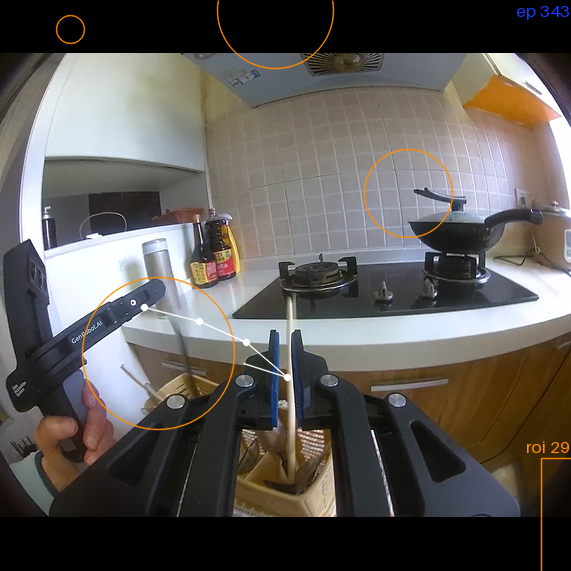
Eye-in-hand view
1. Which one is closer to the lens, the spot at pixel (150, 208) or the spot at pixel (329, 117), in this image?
spot at pixel (329, 117)
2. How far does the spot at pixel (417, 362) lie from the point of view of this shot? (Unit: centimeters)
27.6
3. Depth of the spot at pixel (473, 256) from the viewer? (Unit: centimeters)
41.6
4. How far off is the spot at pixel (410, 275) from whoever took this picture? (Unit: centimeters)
55.4
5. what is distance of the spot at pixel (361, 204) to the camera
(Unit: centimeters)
77.5
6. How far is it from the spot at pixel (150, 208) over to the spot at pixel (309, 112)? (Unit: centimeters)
90.0
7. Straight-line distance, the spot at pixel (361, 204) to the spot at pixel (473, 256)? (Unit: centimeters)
47.3
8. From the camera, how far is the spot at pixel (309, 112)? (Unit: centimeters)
70.4
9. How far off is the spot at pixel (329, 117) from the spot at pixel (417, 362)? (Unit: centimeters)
90.6
